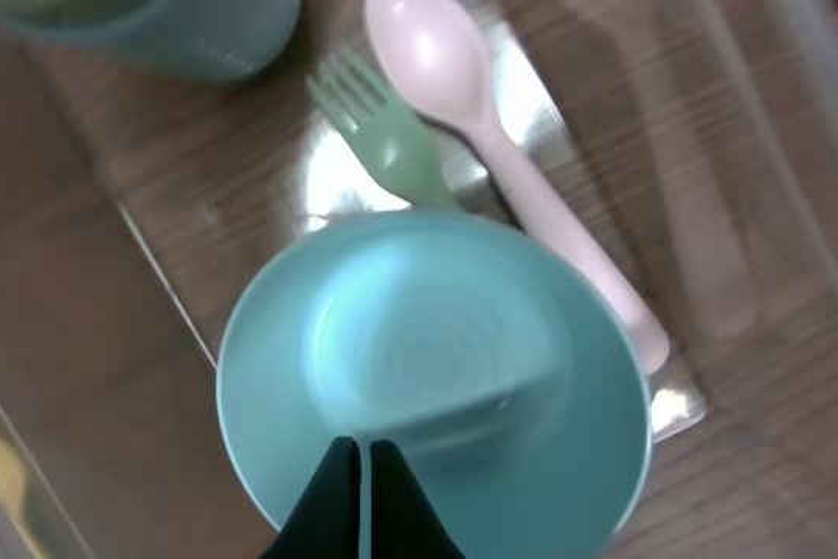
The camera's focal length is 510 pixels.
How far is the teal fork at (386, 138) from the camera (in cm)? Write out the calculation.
Physical size ≈ 2.5 cm
Endpoints: (358, 160), (417, 116)
Size in the image = √((417 − 358)² + (160 − 116)²) = 74 px
Distance from the camera = focal length × physical size ÷ size in the image = 510 × 2.5 ÷ 74 = 17.2 cm
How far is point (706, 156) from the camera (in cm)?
16.8
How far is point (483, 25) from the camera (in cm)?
17.0
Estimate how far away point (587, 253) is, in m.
0.17
